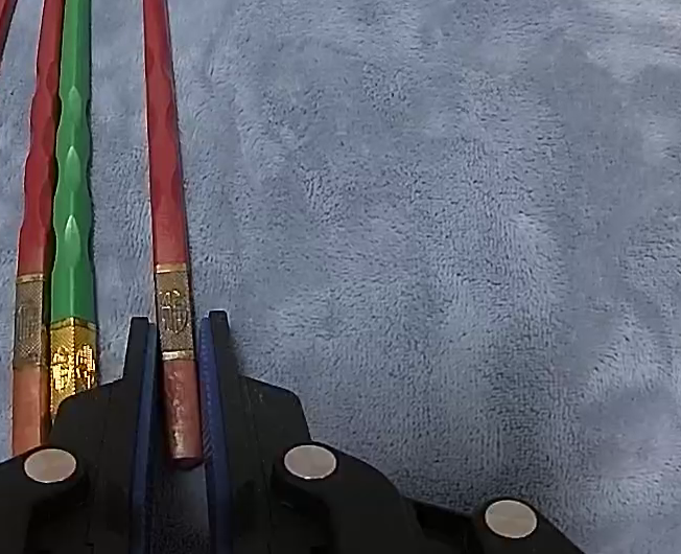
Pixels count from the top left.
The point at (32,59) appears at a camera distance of 15 cm.
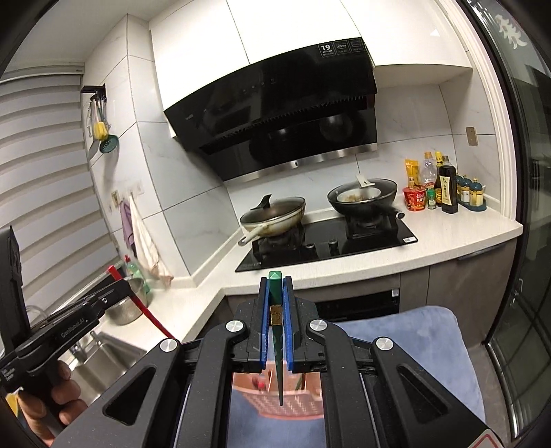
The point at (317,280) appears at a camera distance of 70 cm.
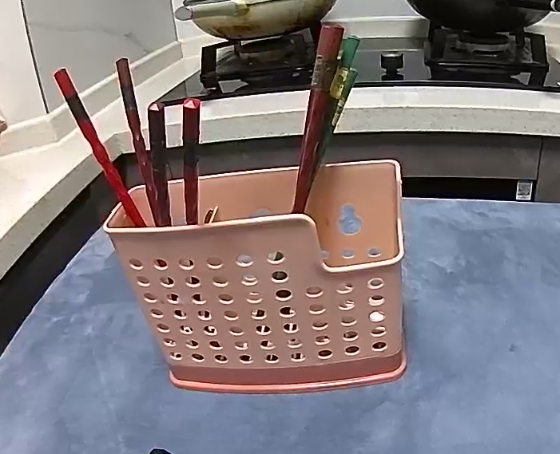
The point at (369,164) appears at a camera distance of 31 cm.
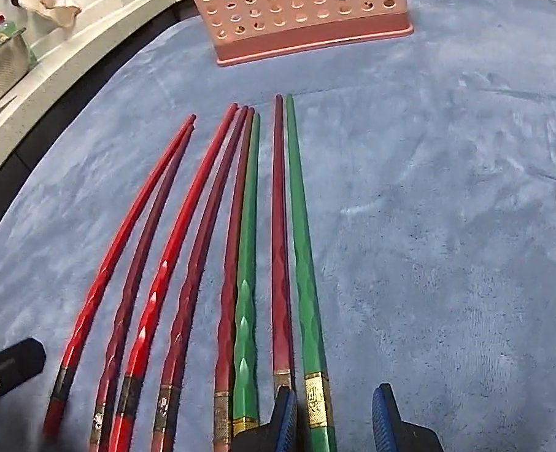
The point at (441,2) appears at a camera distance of 35 cm.
